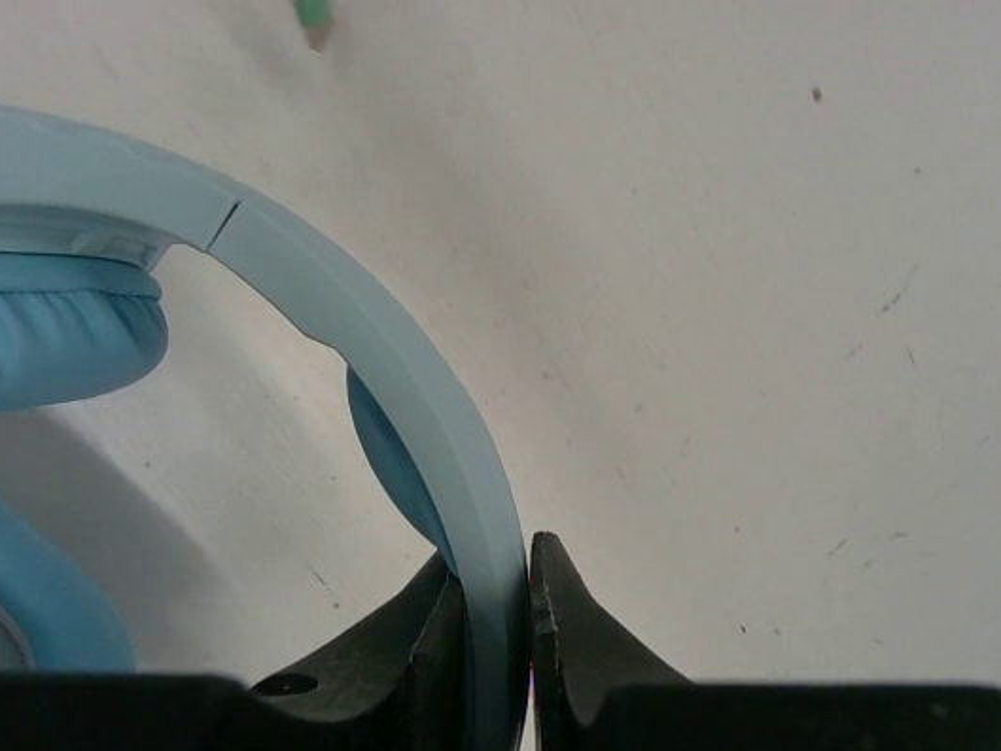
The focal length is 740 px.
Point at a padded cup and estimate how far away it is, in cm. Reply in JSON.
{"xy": [29, 330], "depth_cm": 11.6}
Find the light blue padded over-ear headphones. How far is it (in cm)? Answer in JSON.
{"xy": [53, 212], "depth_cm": 10.7}
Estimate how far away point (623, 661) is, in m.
0.084
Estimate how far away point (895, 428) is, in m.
0.400
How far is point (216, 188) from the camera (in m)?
0.104
